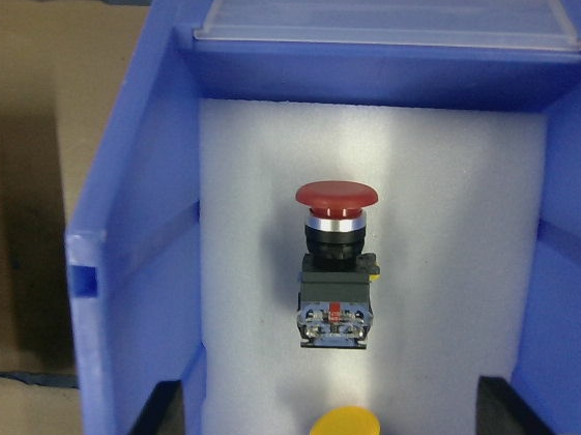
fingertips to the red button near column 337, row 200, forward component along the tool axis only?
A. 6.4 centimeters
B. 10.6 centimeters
A. 6.4 centimeters
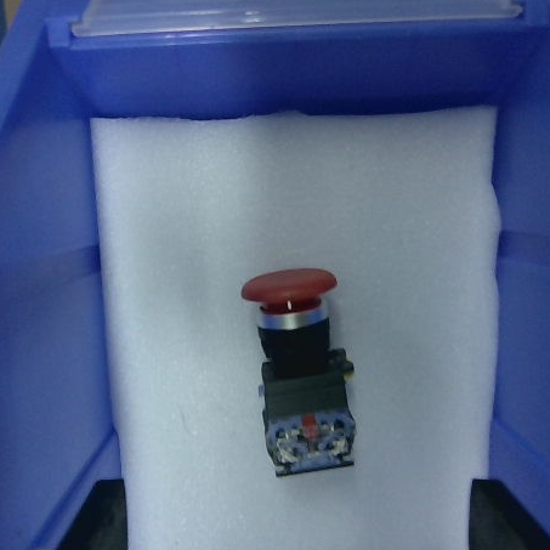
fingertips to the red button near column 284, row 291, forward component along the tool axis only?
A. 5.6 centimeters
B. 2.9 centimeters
A. 5.6 centimeters
